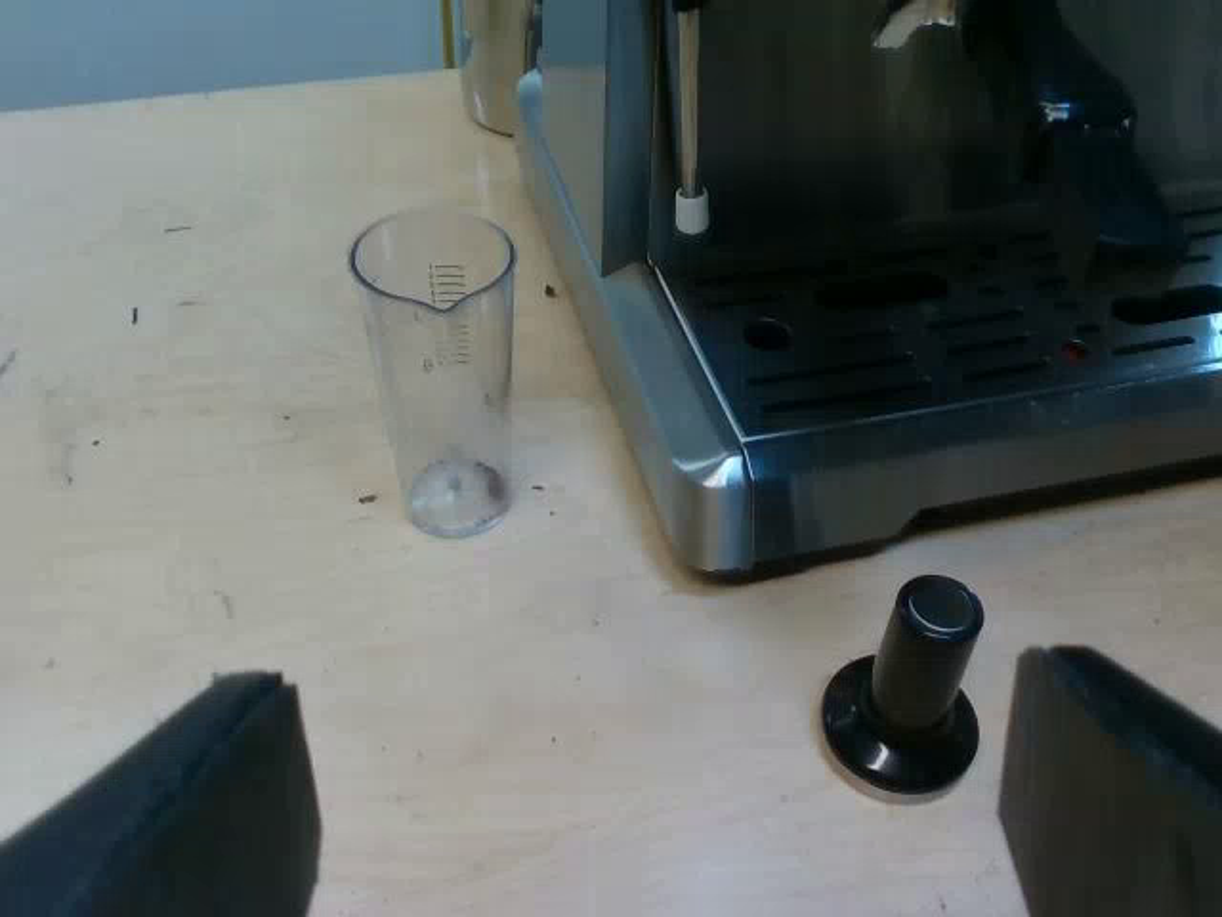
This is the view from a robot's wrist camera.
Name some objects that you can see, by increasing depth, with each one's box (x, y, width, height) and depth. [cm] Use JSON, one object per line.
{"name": "black coffee tamper", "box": [823, 575, 160, 220], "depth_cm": 35.3}
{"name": "clear plastic measuring cup", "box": [351, 210, 165, 329], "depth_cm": 39.6}
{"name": "silver espresso machine", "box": [517, 0, 705, 573], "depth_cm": 46.1}
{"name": "stainless steel pitcher", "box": [454, 0, 88, 136], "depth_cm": 60.4}

